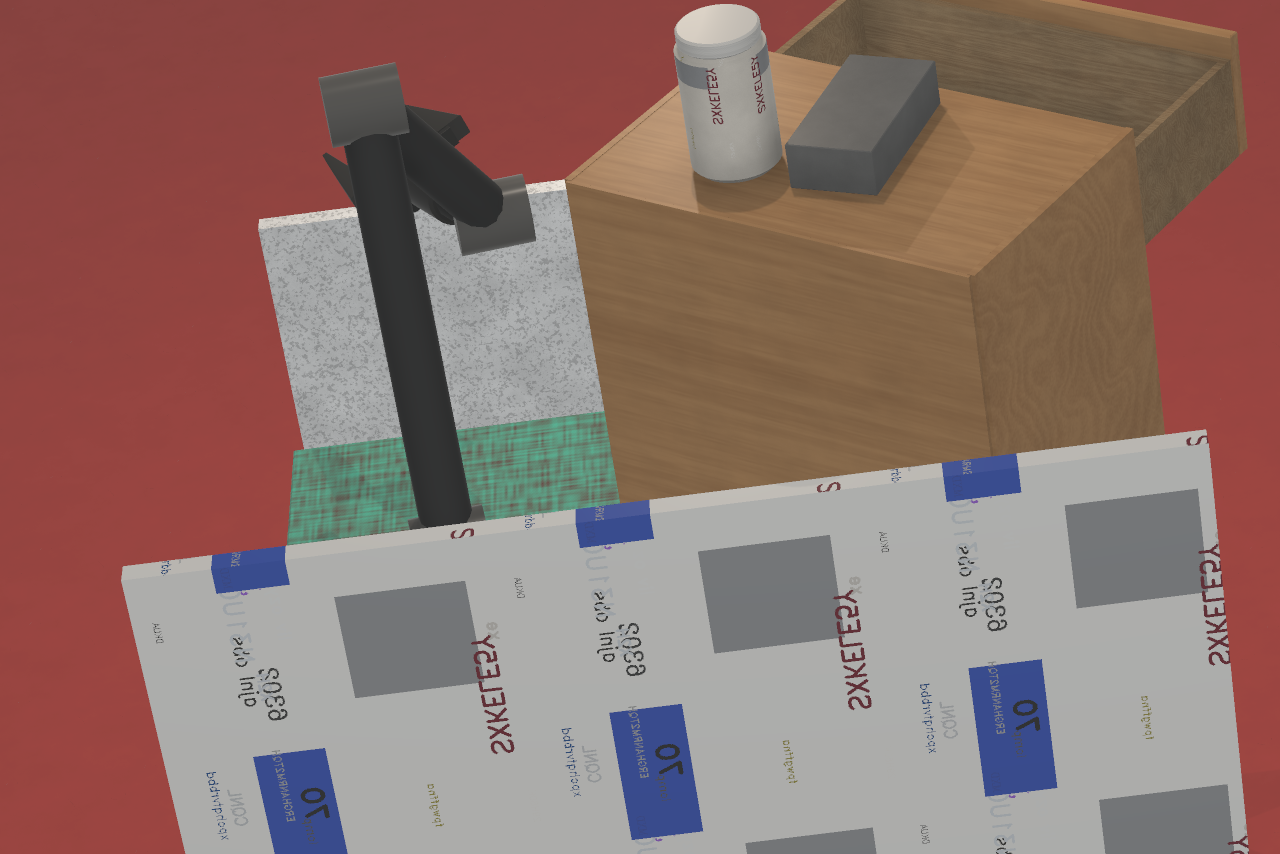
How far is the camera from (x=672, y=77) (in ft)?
23.69

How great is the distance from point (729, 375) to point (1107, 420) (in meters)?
0.33

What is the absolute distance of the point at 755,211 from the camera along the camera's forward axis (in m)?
4.41

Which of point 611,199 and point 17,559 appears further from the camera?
point 17,559

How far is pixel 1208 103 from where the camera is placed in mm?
4561

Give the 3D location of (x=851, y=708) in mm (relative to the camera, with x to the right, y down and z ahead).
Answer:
(169, 225, 4196)

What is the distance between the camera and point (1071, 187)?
4.37 metres

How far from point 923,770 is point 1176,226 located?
2571mm

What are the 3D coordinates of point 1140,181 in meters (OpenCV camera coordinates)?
(0.428, -0.210, 4.492)

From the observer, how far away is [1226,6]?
7169 mm

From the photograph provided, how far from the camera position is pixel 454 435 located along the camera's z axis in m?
4.72

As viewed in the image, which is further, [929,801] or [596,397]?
[596,397]

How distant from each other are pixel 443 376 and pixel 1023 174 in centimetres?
60.3

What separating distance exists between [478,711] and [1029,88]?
0.89m

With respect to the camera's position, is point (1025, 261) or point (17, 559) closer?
point (1025, 261)

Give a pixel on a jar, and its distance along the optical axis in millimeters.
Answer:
[727,93], 4400 millimeters

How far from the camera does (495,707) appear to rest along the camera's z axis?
419.0 centimetres

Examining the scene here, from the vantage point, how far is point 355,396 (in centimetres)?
531.6
